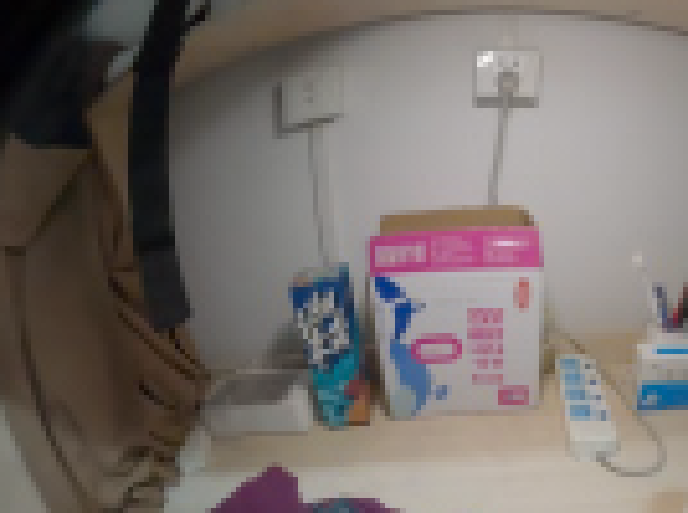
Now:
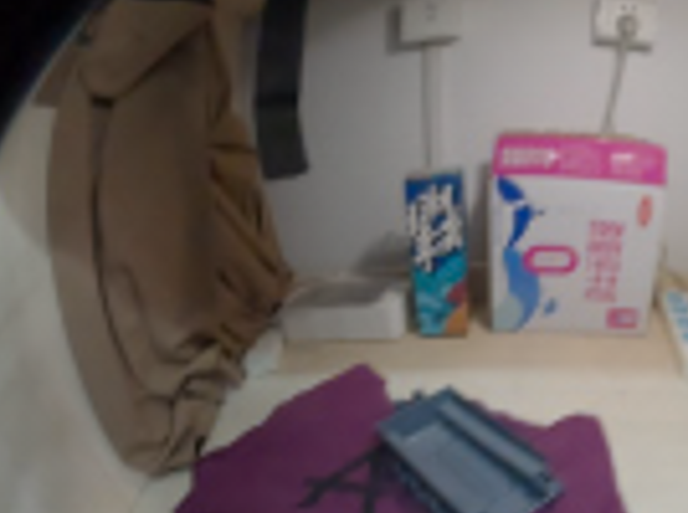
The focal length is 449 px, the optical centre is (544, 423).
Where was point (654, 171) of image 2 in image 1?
[529, 253]
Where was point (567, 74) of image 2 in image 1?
[449, 142]
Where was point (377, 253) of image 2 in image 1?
[285, 339]
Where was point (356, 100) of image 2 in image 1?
[251, 188]
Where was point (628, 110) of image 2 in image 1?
[514, 174]
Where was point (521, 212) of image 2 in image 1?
[402, 308]
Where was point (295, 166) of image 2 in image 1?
[179, 314]
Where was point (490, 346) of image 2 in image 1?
[389, 435]
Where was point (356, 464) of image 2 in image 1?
out of view
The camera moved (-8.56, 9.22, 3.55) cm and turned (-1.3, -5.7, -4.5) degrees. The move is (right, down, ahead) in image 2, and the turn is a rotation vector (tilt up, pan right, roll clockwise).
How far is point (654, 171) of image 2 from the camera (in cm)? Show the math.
Match in image 1: (529, 253)
Lens distortion: too large to triangulate
Estimated depth: about 47.5 cm
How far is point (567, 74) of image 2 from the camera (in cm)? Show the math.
Match in image 1: (449, 142)
Lens distortion: too large to triangulate
Estimated depth: about 51.9 cm
